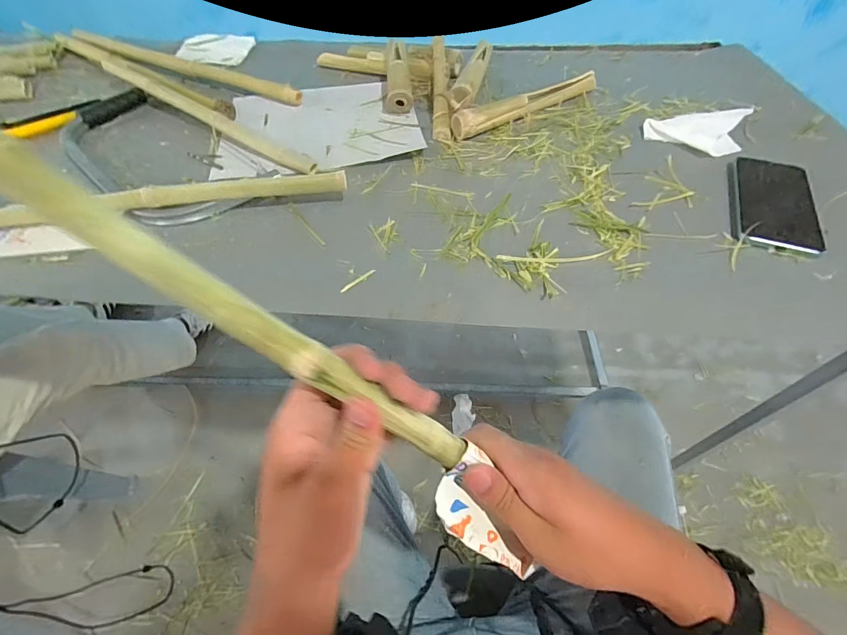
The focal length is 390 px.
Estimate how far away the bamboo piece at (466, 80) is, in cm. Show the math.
Opposite edges: (492, 47), (451, 110)
Physical size across the line of sight: about 11.8 cm
Apparent size = sqrt((492 - 451)^2 + (110 - 47)^2) = 75 px
Distance = focal length * physical size / apparent size = 390 * 11.8 / 75 = 61.4 cm
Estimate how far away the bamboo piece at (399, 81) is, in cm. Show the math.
Opposite edges: (399, 41), (398, 114)
Physical size across the line of sight: about 11.1 cm
Apparent size = sqrt((399 - 398)^2 + (114 - 41)^2) = 73 px
Distance = focal length * physical size / apparent size = 390 * 11.1 / 73 = 59.3 cm
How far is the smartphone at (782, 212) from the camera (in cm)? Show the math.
Opposite edges: (777, 162), (777, 248)
Physical size across the line of sight: about 9.6 cm
Apparent size = 248 - 162 = 86 px
Distance = focal length * physical size / apparent size = 390 * 9.6 / 86 = 43.5 cm
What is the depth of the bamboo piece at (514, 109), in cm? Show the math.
Opposite edges: (451, 129), (595, 74)
Physical size across the line of sight: about 22.4 cm
Apparent size = sqrt((595 - 451)^2 + (129 - 74)^2) = 154 px
Distance = focal length * physical size / apparent size = 390 * 22.4 / 154 = 56.7 cm
